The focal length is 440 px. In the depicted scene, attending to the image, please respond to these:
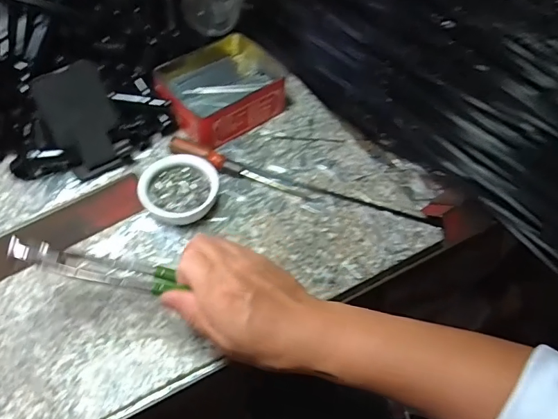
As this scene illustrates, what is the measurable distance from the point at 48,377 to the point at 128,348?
0.210ft

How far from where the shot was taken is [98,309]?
36.1cm

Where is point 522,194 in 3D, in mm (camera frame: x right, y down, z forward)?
(234, -13, 451)

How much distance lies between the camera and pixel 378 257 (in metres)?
0.413

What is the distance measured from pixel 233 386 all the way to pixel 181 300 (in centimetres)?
73.2

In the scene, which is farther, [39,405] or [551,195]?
[551,195]

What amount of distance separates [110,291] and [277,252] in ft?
0.507

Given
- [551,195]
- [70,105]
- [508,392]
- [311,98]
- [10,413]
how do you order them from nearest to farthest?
1. [508,392]
2. [10,413]
3. [70,105]
4. [551,195]
5. [311,98]

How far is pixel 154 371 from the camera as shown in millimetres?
335

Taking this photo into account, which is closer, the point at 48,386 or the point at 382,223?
the point at 48,386

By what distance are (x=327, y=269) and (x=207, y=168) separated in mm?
149

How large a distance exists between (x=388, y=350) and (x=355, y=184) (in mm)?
210

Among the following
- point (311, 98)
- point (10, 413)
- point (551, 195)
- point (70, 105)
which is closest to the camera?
point (10, 413)

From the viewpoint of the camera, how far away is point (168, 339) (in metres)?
0.351

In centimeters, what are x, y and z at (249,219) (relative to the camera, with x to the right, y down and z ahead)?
(-2.9, 1.0, 42.9)

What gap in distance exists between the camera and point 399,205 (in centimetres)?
45.3

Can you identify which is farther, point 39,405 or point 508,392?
point 39,405

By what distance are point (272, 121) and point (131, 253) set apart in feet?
0.735

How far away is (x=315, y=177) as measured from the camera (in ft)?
1.534

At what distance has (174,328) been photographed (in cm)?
35.7

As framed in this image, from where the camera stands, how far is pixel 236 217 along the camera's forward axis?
1.410 ft

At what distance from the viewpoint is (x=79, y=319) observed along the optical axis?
0.354 metres

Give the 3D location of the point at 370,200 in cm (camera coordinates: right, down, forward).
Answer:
(9.1, -0.8, 45.4)
